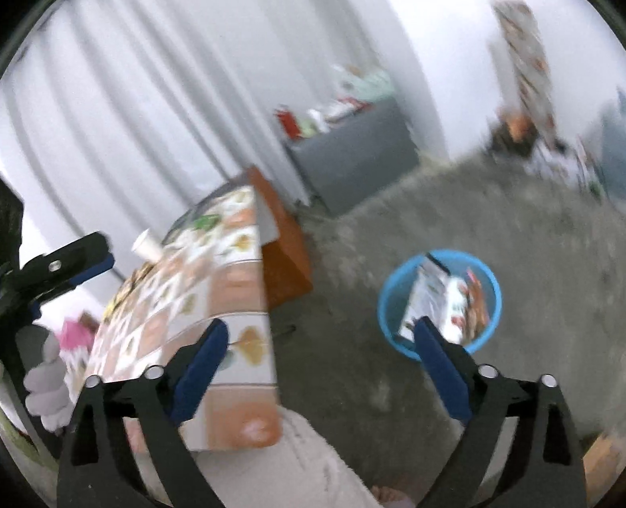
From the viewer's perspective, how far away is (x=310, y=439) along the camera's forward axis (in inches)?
9.68

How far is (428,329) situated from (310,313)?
0.774m

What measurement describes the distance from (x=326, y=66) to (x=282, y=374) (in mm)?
1421

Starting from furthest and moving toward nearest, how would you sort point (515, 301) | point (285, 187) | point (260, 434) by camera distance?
point (285, 187), point (515, 301), point (260, 434)

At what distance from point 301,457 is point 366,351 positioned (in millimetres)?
457

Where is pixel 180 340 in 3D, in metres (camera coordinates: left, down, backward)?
(0.173, 0.112, -0.272)

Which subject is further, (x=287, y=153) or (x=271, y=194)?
(x=287, y=153)

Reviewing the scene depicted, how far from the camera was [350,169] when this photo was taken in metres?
1.047

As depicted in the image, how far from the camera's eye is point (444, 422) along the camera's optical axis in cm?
40.3

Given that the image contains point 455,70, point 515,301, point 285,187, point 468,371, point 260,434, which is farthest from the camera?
point 285,187

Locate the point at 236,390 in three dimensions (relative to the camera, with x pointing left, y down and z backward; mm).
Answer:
(77, 134, -207)

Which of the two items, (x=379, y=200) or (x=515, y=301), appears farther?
(x=379, y=200)

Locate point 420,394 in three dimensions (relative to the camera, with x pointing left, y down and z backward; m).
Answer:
(-0.257, 0.340, -0.481)

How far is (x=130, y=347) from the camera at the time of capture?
1.128 ft

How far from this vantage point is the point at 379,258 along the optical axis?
2.831 feet

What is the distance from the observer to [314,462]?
8.56 inches

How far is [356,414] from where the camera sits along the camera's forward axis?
522mm

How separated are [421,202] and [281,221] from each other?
1.940ft

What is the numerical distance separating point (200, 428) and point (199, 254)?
1.110ft

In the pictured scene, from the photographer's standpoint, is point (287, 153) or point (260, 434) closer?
point (260, 434)

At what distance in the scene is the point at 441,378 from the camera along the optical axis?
72 millimetres

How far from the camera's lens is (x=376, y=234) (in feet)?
3.144

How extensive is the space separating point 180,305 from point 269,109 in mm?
1084
